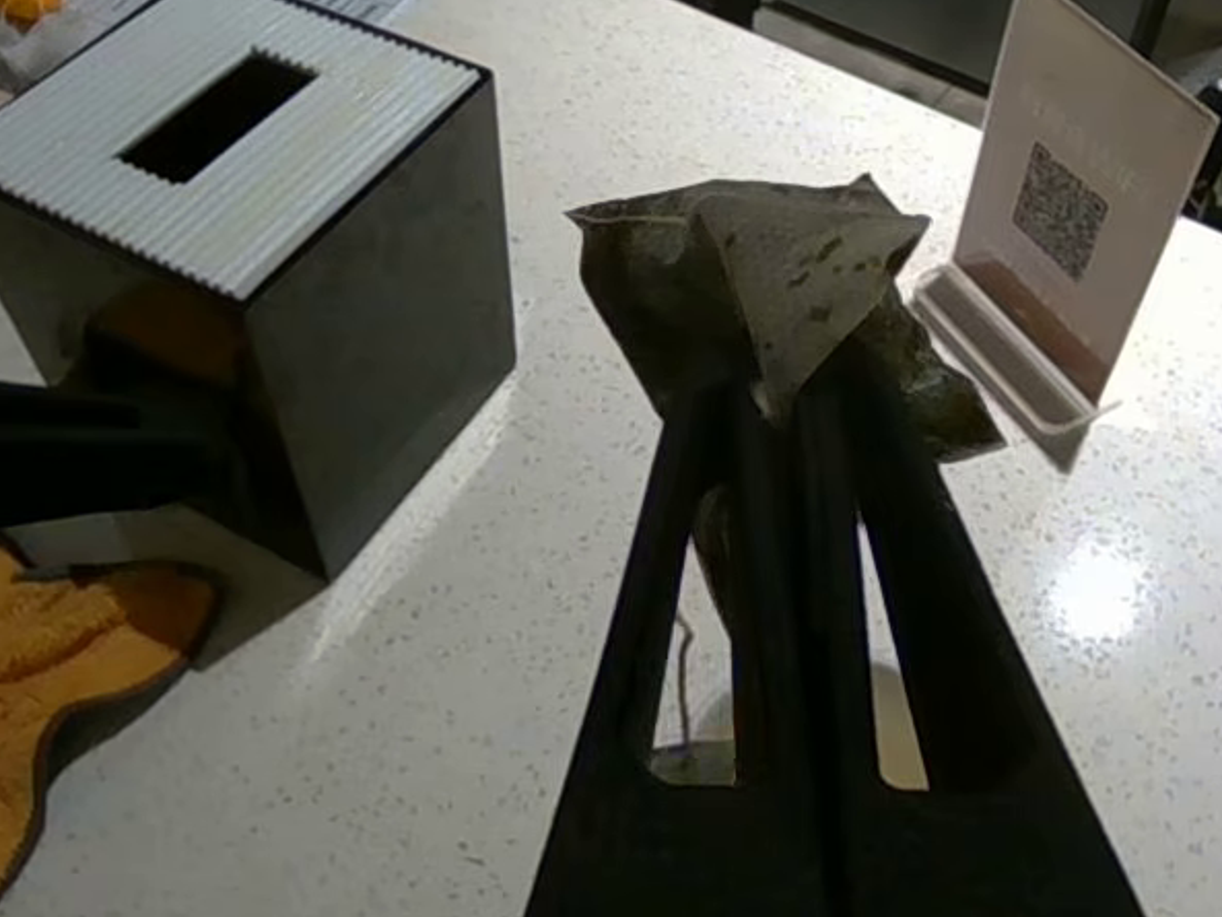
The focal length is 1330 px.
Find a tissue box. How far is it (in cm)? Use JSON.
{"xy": [223, 202], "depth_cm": 41.7}
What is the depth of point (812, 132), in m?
0.674
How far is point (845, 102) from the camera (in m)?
0.688
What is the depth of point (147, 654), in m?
0.477
